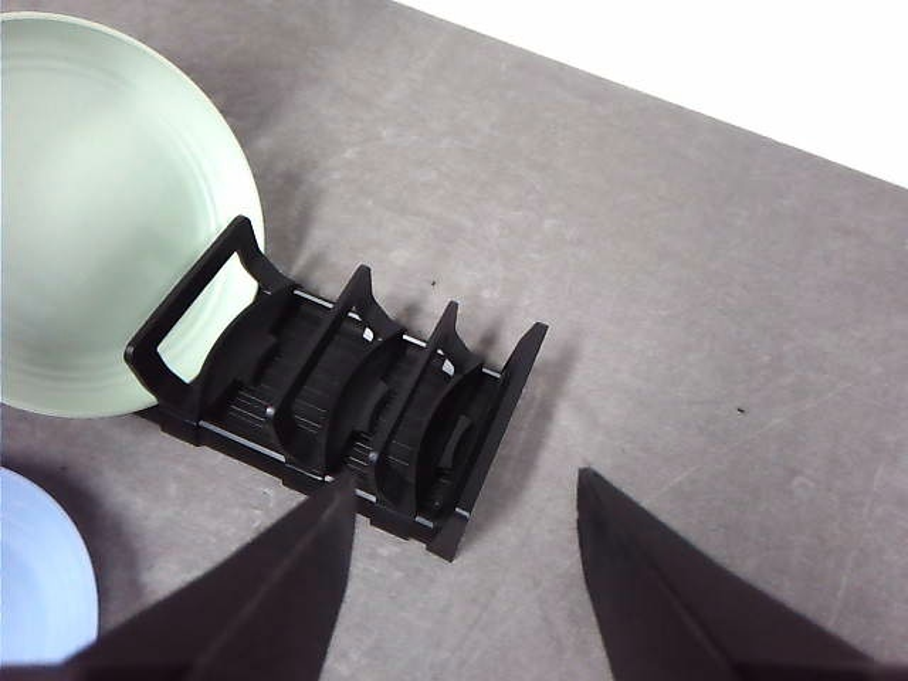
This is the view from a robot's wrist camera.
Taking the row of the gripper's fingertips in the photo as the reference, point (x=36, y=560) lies below it.
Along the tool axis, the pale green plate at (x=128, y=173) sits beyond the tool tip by 10.6 in.
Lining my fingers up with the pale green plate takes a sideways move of 7.5 in left.
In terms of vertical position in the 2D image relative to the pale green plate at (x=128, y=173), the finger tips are further down.
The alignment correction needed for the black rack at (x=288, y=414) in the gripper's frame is 3.5 in left and 3.2 in down.
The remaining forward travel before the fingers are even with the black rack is 7.3 in.
